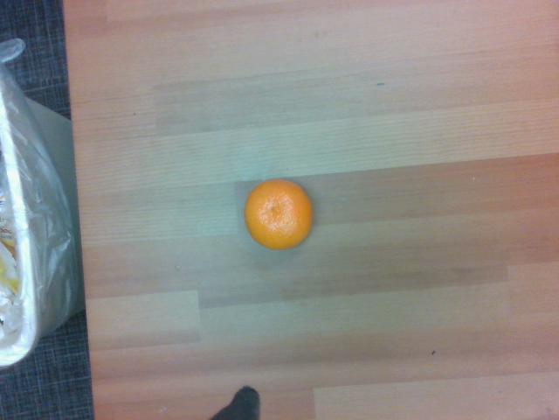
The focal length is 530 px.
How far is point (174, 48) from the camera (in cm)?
41.4
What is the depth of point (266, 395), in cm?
40.5
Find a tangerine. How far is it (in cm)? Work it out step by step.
Position in the image: (277, 213)
Edge pixels: (278, 179), (278, 249)
Size in the image = 249 - 179 = 70 px
True size ≈ 5.1 cm
Depth = focal length * true size / size in the image = 530 * 5.1 / 70 = 38.6 cm
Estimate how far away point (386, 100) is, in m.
0.406
